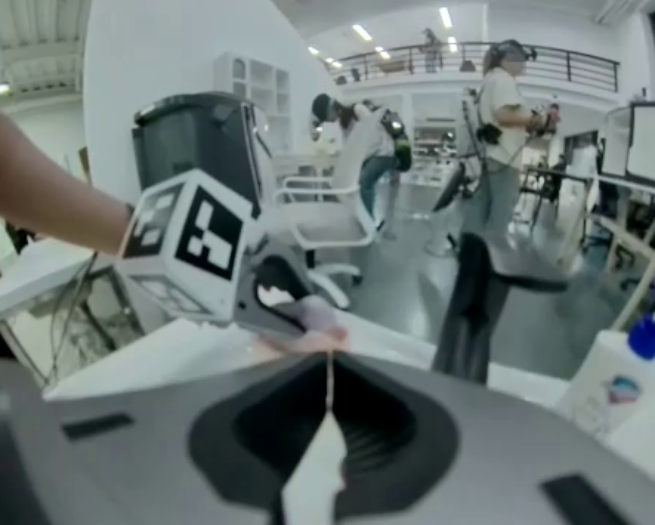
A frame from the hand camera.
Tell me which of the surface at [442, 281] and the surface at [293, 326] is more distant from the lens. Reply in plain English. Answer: Looks like the surface at [442, 281].
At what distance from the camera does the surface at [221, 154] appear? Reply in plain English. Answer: Depth: 907 mm.
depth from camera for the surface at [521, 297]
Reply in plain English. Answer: Maybe 1040 mm.
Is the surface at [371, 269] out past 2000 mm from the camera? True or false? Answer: false
